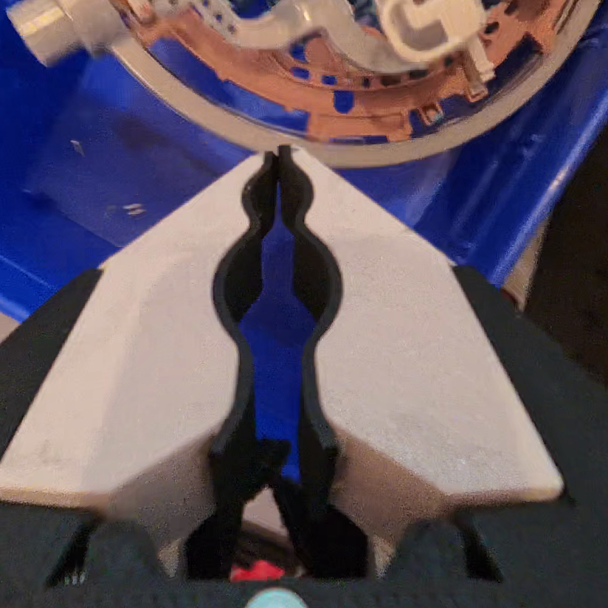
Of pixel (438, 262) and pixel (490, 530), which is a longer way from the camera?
Pixel (438, 262) is the farther one.
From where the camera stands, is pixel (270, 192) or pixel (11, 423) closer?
Pixel (11, 423) is nearer the lens.
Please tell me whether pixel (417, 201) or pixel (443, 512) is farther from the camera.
Pixel (417, 201) lies farther out.
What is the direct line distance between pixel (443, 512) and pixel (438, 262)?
43 mm
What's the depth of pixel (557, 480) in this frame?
Roughly 69 mm.
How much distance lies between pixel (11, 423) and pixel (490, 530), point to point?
That's roughly 55 mm.
